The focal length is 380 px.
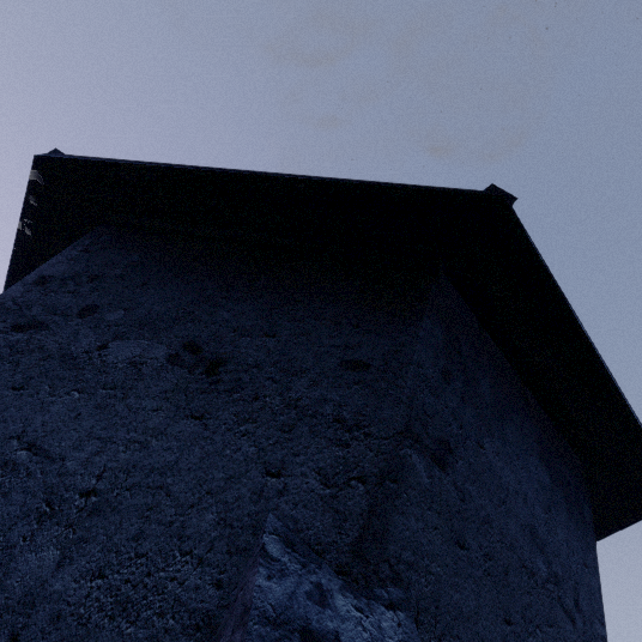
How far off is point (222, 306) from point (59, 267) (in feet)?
5.59

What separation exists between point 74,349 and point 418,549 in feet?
8.12

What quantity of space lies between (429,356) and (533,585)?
167 centimetres

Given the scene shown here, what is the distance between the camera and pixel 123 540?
1670 mm

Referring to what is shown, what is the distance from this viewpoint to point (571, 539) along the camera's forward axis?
3.16 m

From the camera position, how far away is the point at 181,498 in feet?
5.89

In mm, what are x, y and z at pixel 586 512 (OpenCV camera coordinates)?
(2540, 1839, 3621)

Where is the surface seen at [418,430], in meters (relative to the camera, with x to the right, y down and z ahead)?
(0.55, 0.62, 2.14)

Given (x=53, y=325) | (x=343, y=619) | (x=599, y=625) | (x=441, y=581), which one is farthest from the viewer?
(x=599, y=625)

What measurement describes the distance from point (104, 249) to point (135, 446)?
2266 mm

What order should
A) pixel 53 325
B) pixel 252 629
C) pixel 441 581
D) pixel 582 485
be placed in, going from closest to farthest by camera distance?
pixel 252 629 < pixel 441 581 < pixel 53 325 < pixel 582 485

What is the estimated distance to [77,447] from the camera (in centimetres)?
204

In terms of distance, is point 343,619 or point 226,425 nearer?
point 343,619

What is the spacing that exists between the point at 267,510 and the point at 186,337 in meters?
1.36

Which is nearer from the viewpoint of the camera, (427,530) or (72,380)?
(427,530)

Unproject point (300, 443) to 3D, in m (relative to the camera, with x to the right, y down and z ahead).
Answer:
(-0.11, 0.65, 1.97)

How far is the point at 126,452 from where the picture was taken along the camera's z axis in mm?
1996

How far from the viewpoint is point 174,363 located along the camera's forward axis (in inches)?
96.4

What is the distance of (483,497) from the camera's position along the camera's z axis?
2.39 m

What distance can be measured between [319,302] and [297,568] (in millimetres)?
1742

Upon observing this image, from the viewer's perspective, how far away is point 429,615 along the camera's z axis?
67.8 inches

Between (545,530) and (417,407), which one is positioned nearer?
(417,407)

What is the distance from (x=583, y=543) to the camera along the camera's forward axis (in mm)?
3326
